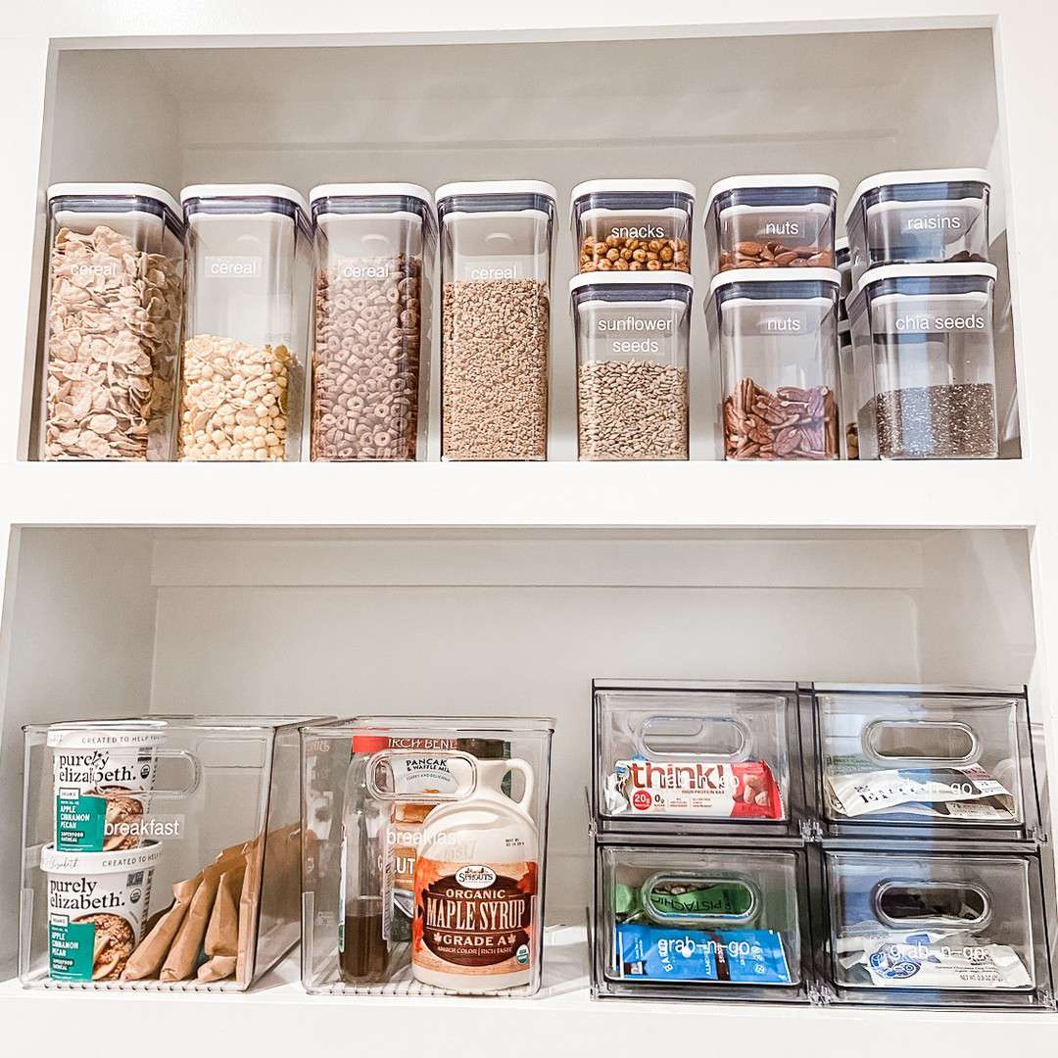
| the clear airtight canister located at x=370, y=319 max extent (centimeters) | 24 |
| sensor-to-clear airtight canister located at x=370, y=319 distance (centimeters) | 136 |
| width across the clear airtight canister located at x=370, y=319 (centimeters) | 10 |
